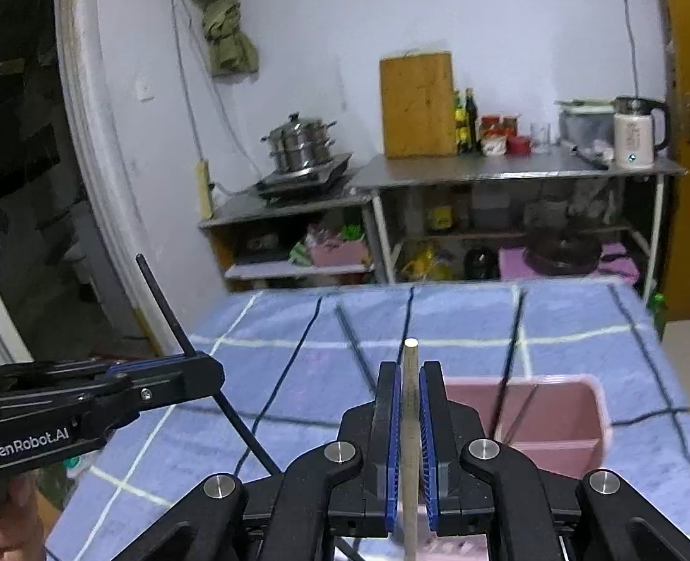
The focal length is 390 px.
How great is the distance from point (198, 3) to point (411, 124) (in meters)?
1.163

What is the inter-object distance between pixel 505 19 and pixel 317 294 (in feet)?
4.480

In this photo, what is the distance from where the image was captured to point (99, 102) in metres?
1.046

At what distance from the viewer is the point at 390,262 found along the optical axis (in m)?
1.440

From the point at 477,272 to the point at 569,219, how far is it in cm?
46.7

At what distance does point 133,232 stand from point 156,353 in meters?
0.618

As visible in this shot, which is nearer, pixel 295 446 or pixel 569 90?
pixel 295 446

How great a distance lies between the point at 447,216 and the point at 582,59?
91.3 cm

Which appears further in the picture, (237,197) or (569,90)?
(237,197)

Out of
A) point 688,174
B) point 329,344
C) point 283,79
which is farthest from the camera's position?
point 283,79

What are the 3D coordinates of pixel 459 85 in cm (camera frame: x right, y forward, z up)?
(44.8, 141.7, 81.1)

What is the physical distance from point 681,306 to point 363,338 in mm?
1507

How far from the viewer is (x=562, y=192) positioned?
1412 millimetres

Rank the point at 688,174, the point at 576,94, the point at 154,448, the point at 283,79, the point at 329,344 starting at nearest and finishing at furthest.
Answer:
the point at 154,448 → the point at 329,344 → the point at 688,174 → the point at 576,94 → the point at 283,79

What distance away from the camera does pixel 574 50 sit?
3.860 feet

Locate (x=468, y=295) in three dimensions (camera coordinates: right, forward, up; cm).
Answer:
(19.5, 59.7, -2.4)

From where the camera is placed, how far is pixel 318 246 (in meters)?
1.436

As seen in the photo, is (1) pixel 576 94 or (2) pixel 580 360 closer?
(2) pixel 580 360

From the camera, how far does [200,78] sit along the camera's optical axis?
147.0 centimetres

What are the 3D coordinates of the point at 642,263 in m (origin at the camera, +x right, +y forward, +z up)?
(1.120, 1.159, 0.067)

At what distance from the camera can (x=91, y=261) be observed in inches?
72.51

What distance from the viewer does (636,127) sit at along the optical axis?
0.892 metres

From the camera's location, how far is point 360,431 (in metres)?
0.089
